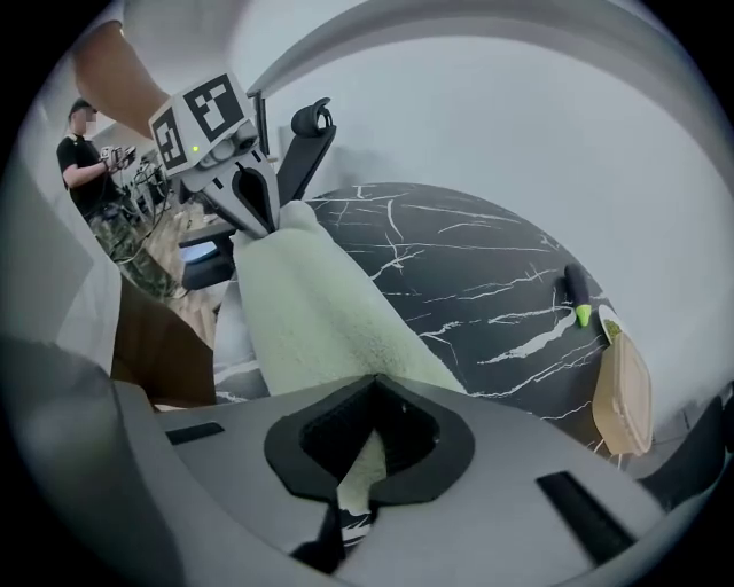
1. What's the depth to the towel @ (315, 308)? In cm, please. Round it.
Estimated at 13cm.
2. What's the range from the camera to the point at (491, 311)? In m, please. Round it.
I'd say 0.18m.
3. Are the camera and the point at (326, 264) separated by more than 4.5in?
yes
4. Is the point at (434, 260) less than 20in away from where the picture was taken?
yes
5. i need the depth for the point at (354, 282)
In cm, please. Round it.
The point at (354, 282) sits about 15cm away.
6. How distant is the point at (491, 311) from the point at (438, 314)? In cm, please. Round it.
Estimated: 7cm.
